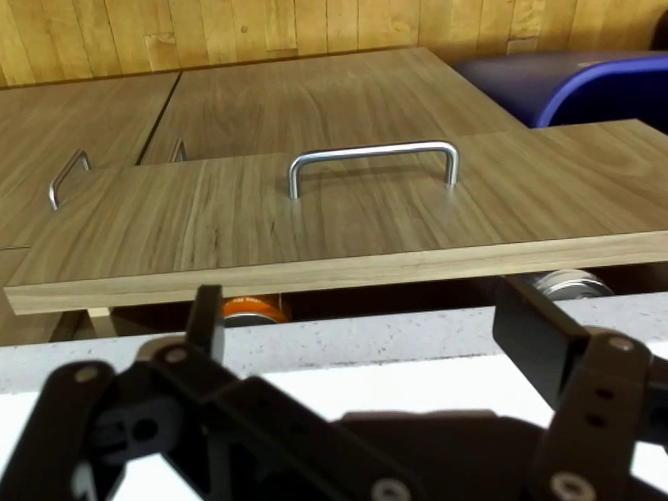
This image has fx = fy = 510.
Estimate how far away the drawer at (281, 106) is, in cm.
67.7
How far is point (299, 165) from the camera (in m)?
0.347
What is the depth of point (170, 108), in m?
0.730
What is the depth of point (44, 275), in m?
0.305
